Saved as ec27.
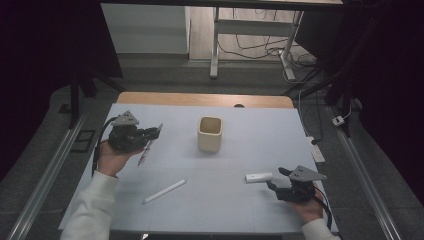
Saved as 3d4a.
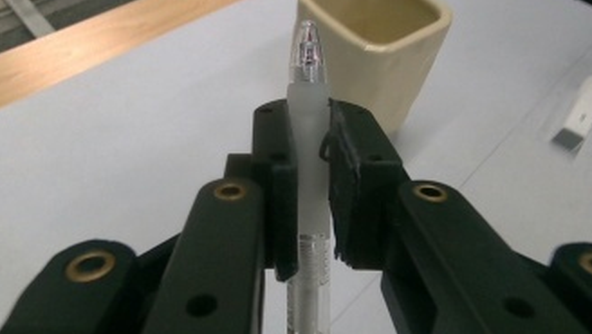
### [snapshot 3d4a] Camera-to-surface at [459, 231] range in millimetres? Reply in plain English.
Relative to the camera, the surface at [459, 231] sits at a depth of 70 mm.

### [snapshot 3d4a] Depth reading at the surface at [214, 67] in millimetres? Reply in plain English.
The surface at [214, 67] sits 362 mm from the camera.

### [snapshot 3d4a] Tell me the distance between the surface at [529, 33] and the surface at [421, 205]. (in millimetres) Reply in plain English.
Measured in 3D, the distance from the surface at [529, 33] to the surface at [421, 205] is 465 mm.

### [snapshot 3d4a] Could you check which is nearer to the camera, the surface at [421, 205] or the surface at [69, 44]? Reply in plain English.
Of the surface at [421, 205] and the surface at [69, 44], the lower depth value goes to the surface at [421, 205].

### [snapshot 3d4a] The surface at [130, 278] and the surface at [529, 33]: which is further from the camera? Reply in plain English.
As for the surface at [130, 278] and the surface at [529, 33], the farther away is the surface at [529, 33].

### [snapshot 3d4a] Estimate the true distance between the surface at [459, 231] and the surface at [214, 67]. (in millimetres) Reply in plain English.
The surface at [459, 231] and the surface at [214, 67] sit about 327 mm from each other.

